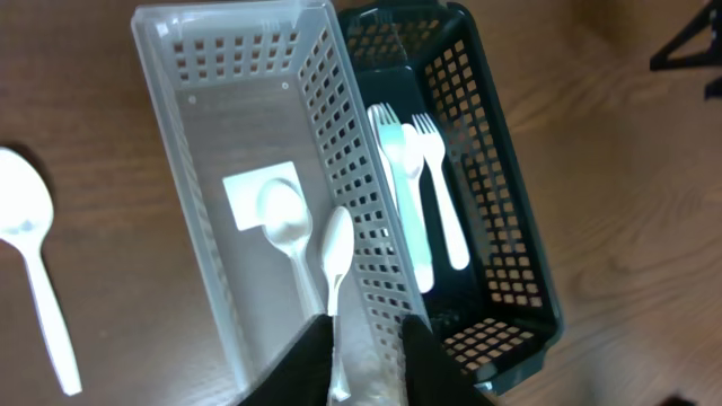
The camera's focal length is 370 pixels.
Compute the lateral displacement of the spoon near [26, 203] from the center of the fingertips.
Left: 9.0 inches.
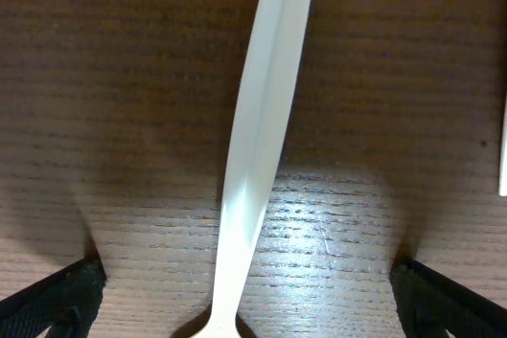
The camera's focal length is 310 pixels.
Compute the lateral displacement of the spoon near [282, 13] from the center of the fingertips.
Right: 0.3 inches.
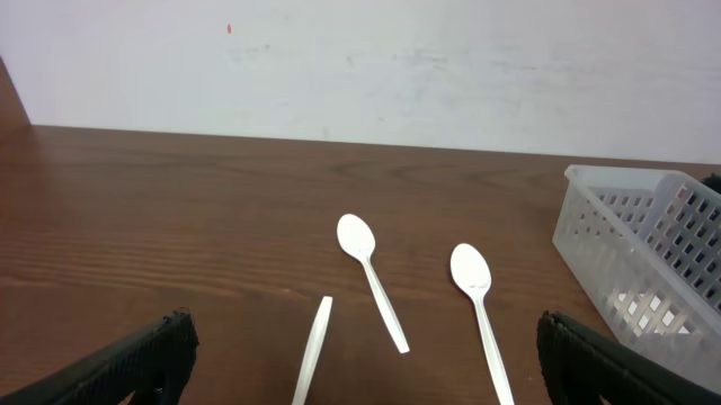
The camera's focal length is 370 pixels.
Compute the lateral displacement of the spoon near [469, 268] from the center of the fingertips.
Right: 4.1 inches.
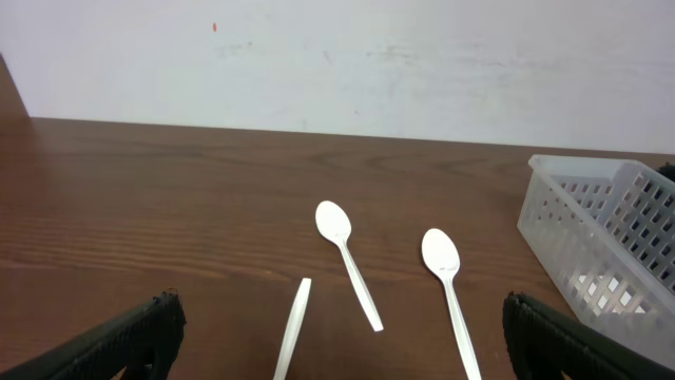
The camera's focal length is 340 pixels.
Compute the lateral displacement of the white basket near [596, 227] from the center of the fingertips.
Right: 8.1 inches.
